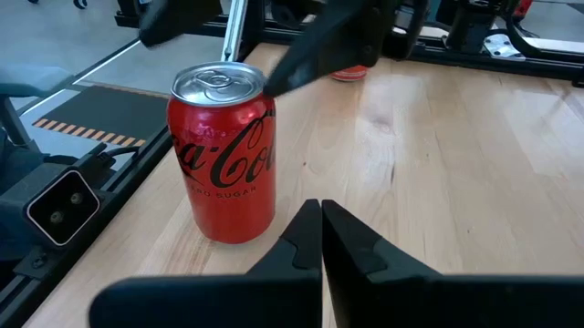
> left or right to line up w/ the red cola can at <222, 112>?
left
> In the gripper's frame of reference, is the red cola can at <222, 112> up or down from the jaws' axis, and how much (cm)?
2.6 centimeters up
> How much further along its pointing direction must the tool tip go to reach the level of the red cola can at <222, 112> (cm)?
5.7 centimeters
